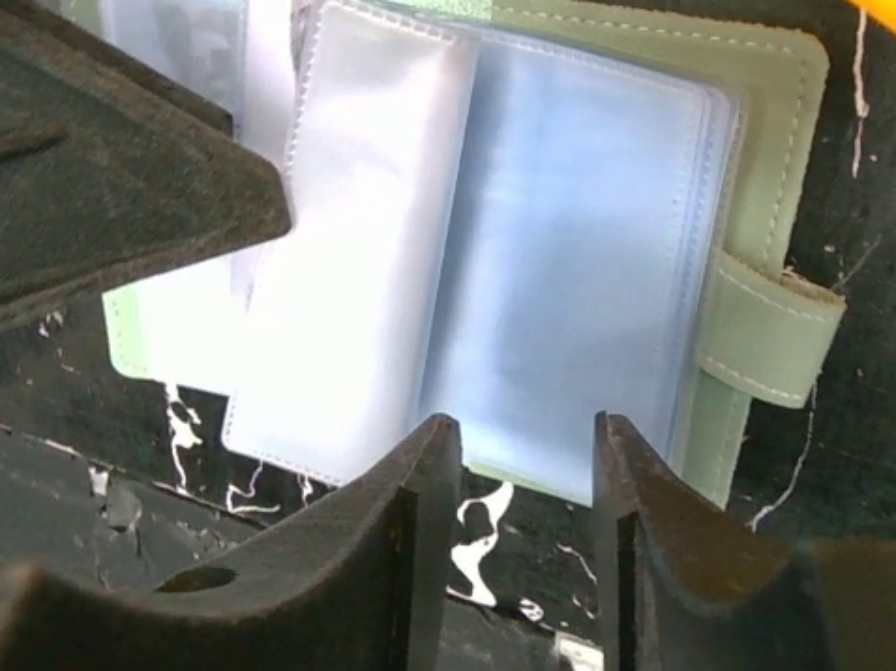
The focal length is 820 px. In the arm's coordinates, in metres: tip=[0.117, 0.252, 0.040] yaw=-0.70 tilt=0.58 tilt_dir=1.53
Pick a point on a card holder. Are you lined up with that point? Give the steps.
Card holder: pixel (321, 411)
Spot straight below the gripper: (566, 378)
Error right in the picture ≈ -0.051 m
Error up in the picture ≈ -0.011 m
Picture right, in the arm's axes = (cos(yaw), sin(yaw)) = (cos(-0.70), sin(-0.70)) = (0.765, -0.644)
Picture up, in the arm's axes = (-sin(yaw), cos(yaw)) = (0.644, 0.765)
Move = error right × picture right + error up × picture up = -0.051 × (0.765, -0.644) + (-0.011) × (0.644, 0.765) = (-0.046, 0.024) m
Target = tip + move = (0.117, 0.252) + (-0.046, 0.024) = (0.071, 0.276) m
Length of the move = √((-0.046)² + 0.024²) = 0.052 m
Lined up (within 0.02 m)? 0.052 ≥ 0.02, so no
